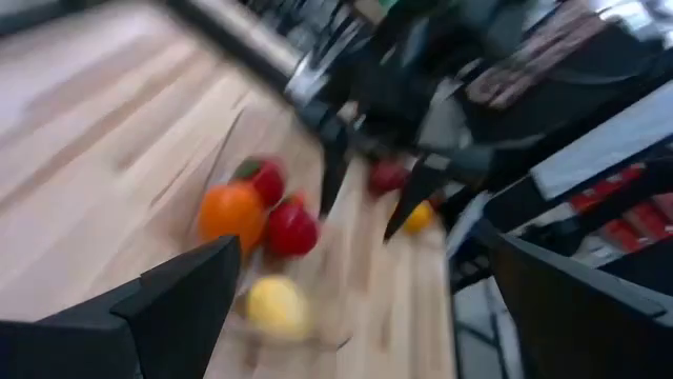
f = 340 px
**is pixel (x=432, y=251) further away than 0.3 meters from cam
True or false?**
true

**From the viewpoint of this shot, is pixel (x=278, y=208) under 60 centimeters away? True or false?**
true

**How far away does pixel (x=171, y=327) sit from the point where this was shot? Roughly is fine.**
From the viewpoint of this photo, pixel (x=171, y=327) is 7 centimeters away.

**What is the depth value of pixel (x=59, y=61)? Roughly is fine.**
Measured from the camera, pixel (x=59, y=61) is 40 centimeters away.

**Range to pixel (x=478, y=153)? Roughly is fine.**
The depth of pixel (x=478, y=153) is 28 centimeters.

